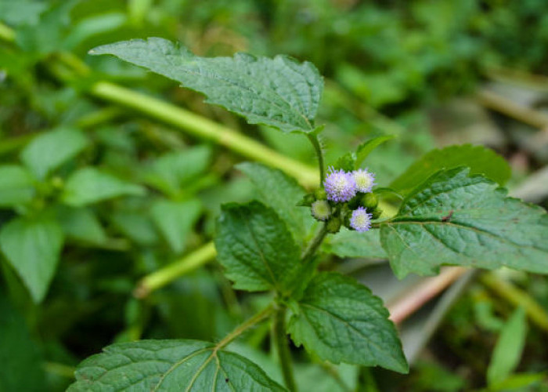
The broad leaf near <234, 81> length in inches? -> close to 1.5 inches
Need the hairy stem near <245, 326>'s length. Report lengths in inches. -> 0.5 inches.
Next, the distance between the hairy stem near <245, 326> and the broad leaf near <234, 81>. Report lengths in inches. -> The distance is about 1.8 inches.
